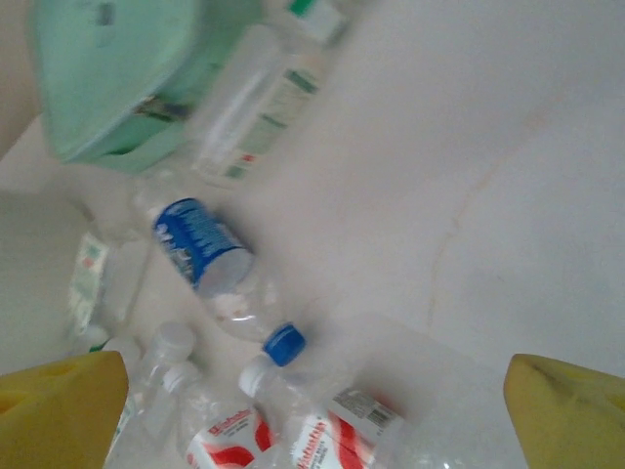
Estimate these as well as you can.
(1) Reading the photo left to right like a line of English text, do you come to the mint green case at pixel 124,67 after or before the photo's centre?
A) after
B) before
Solution: B
(2) Panning which way, right or left, would be sensible if you want the mint green case at pixel 124,67 centred in the shot?
A) left
B) right
Solution: A
